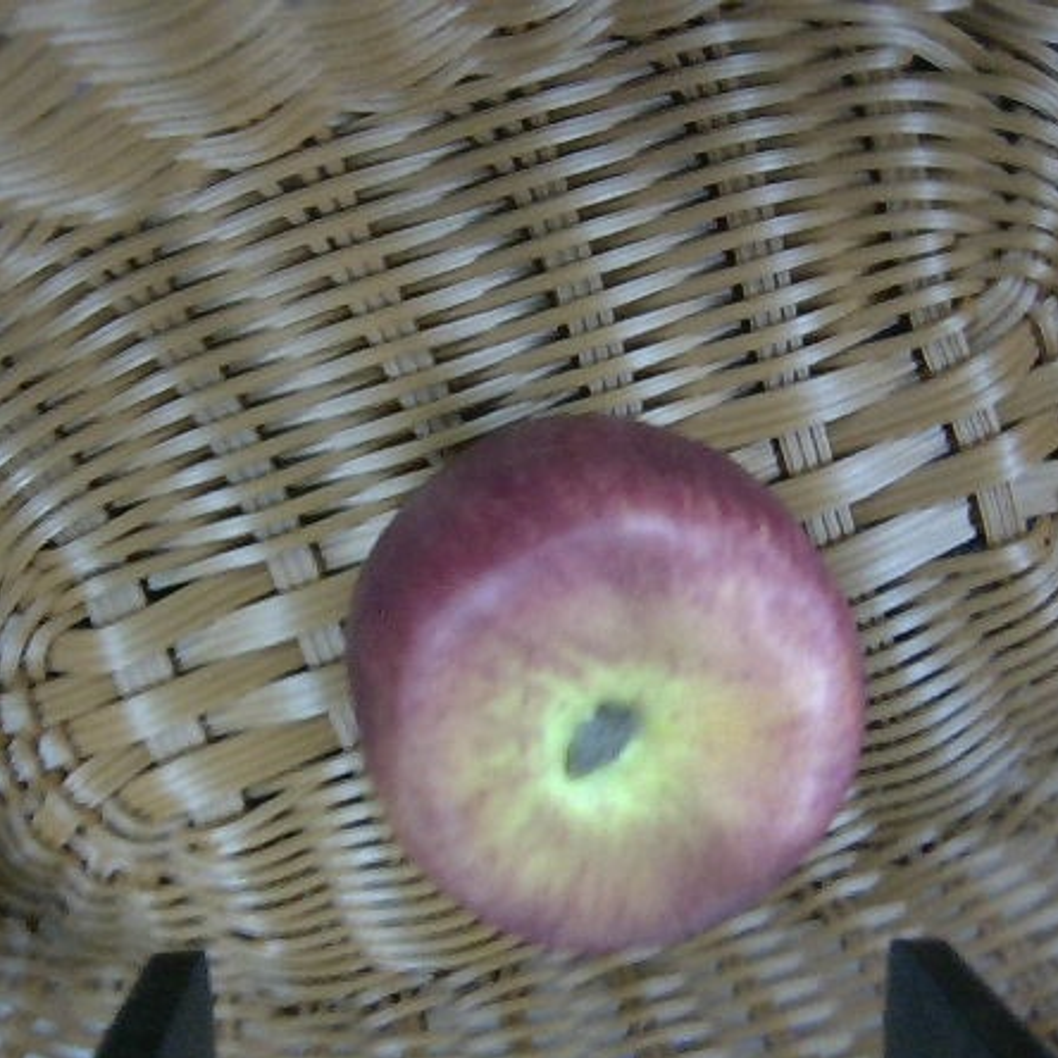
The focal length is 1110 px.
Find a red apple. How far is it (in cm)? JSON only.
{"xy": [606, 656], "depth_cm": 14.0}
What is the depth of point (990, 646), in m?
0.223
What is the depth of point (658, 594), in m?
0.138
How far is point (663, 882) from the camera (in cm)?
14.9
